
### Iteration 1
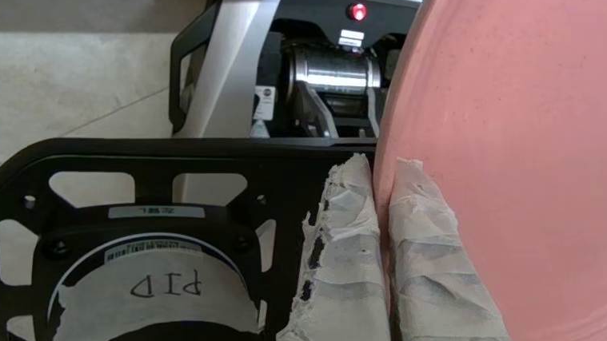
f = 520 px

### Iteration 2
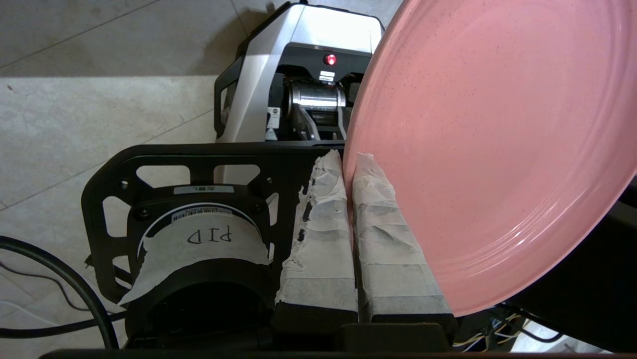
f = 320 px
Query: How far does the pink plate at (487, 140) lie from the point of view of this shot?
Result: It's 18.2 centimeters away.
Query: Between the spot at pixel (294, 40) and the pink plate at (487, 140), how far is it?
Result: It comes to 72.5 centimeters.
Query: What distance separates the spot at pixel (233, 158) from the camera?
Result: Depth: 24.0 centimeters.
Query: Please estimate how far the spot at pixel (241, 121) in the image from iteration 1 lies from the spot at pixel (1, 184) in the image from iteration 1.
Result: I'd say 68.3 centimeters.
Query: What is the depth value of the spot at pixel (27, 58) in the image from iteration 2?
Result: Approximately 84.1 centimeters.
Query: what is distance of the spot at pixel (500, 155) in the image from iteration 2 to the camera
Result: 19.0 centimeters.
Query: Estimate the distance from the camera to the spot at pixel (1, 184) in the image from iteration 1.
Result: 22.8 centimeters from the camera.
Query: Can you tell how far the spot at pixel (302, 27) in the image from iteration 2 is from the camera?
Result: About 79.6 centimeters from the camera.
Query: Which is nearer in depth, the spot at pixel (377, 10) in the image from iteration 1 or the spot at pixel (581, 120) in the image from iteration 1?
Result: Going with the spot at pixel (581, 120) in the image from iteration 1.
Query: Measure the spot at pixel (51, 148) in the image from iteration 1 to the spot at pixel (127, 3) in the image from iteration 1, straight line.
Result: Roughly 86.4 centimeters in a straight line.
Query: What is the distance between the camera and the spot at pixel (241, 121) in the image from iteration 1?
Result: Close to 90.4 centimeters.
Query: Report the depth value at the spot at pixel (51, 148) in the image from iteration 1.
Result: About 23.4 centimeters.
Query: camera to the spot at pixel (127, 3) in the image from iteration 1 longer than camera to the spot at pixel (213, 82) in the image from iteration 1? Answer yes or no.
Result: Yes
